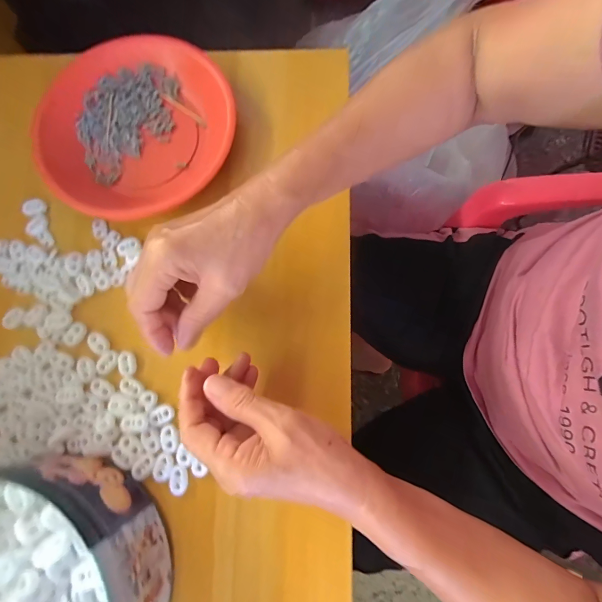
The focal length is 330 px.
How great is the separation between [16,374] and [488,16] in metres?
0.48

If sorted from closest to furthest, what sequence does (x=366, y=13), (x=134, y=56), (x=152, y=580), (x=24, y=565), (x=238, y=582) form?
1. (x=24, y=565)
2. (x=152, y=580)
3. (x=238, y=582)
4. (x=134, y=56)
5. (x=366, y=13)

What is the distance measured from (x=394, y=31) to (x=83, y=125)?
38.4 centimetres

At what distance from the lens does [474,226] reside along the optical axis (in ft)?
1.41

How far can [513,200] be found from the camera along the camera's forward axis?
37.5 centimetres

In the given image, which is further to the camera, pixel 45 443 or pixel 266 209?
pixel 45 443

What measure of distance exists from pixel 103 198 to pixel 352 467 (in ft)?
1.09

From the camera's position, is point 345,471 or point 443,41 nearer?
point 345,471

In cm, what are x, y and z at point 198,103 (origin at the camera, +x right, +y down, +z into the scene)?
(-10.7, -20.5, 35.3)

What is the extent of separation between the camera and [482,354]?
0.37 m

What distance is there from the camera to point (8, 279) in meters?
0.33

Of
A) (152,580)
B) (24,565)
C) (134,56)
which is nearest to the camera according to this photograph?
(24,565)

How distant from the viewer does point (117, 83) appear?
355mm

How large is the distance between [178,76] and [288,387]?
0.34 metres

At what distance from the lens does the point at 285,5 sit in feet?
4.38

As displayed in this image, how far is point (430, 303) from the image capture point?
0.41 metres

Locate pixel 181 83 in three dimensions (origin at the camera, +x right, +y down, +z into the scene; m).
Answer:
(-0.126, -0.229, 0.358)

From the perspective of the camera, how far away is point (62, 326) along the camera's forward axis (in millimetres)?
307

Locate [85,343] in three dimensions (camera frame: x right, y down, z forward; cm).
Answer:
(-19.8, 4.0, 30.7)

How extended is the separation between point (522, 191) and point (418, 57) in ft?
0.68

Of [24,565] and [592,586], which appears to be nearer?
[24,565]

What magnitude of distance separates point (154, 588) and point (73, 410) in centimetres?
15.7

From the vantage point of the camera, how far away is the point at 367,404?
0.79 m
